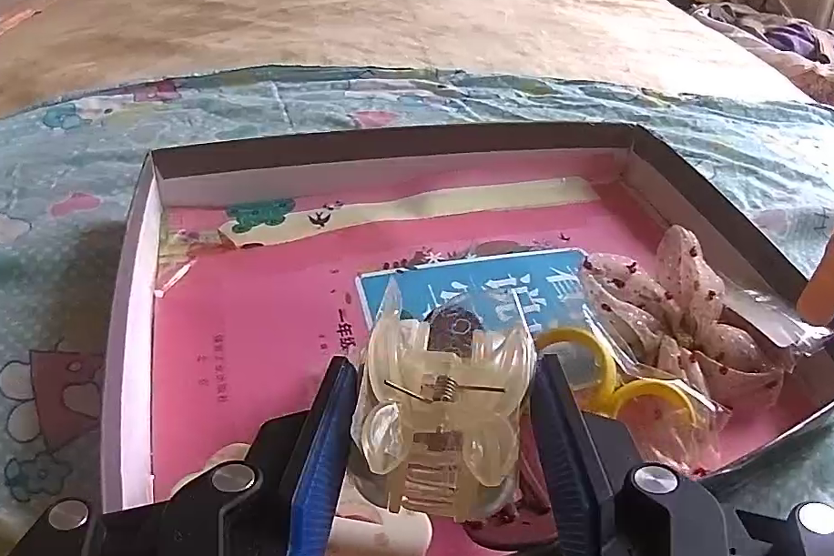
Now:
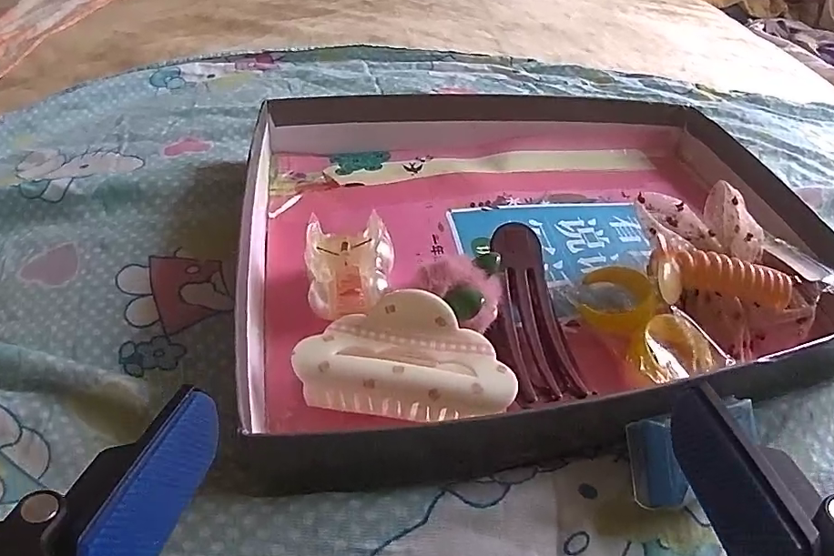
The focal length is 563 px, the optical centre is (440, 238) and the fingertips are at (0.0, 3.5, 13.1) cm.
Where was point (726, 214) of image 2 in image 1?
[682, 267]
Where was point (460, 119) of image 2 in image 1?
[374, 157]
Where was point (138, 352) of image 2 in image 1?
[23, 472]
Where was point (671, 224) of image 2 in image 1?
[619, 286]
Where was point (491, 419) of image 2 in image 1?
out of view
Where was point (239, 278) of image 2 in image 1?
[109, 383]
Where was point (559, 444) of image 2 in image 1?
out of view
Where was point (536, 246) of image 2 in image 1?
[460, 316]
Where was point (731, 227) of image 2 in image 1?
[689, 283]
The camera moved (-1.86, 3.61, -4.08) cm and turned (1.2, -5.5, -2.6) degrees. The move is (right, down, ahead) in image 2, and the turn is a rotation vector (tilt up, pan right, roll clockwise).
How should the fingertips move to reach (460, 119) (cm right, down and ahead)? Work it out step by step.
In image 1: (374, 157)
Lens distortion: small
Without the rotation = (374, 157) rotated by (-1.2, 5.5, 2.6) degrees = (432, 168)
Parallax in y = 168 - 119 = 49 px
Pixels from centre = 168 - 238 = -70 px
Depth = (focal length * move down - pixels from centre * move ahead) / parallax = (563 * 3.61 - (-70) * (-4.08)) / 49 = (2032.43 - 285.6) / 49 = 1746.83 / 49 = 35.6 cm
Right of the camera = (x - centre x) * depth / focal length = (460 - 440) * 35.6 / 563 = 1.3 cm
Down from the camera = (y - centre y) * depth / focal length = (119 - 238) * 35.6 / 563 = -7.5 cm
Offset = (right, down, depth) - fingertips = (1.3, -7.5, 35.6) - (0.0, 3.5, 13.1) = (1.3, -11.0, 22.5) cm
Between the fingers? no
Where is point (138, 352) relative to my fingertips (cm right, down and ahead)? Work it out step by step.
In image 1: (23, 472)
Lens distortion: too large to triangulate
Estimated depth ~ 20.3 cm
Right of the camera ~ -12.3 cm
Down from the camera ~ 4.7 cm
Offset = (right, down, depth) - fingertips = (-12.3, 4.7, 20.3) - (0.0, 3.5, 13.1) = (-12.3, 1.2, 7.2) cm
Between the fingers? no
